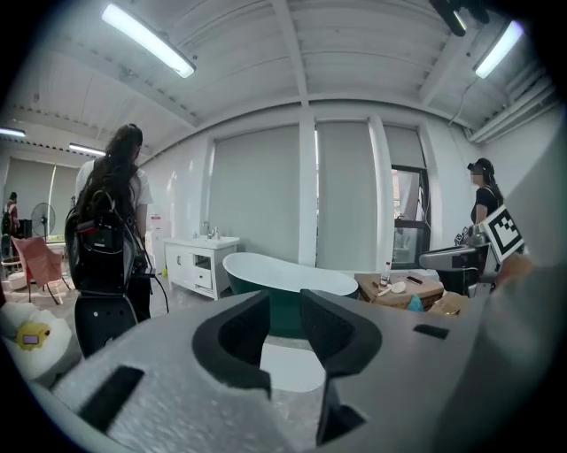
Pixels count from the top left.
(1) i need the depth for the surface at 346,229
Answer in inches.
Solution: Approximately 64.3in
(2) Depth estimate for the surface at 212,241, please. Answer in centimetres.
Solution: Approximately 172.7cm
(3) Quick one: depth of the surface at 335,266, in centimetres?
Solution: Approximately 167.0cm
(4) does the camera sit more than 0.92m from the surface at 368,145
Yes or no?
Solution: Yes
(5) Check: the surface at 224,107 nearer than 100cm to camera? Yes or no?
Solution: No
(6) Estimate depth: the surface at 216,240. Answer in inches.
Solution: Approximately 70.8in
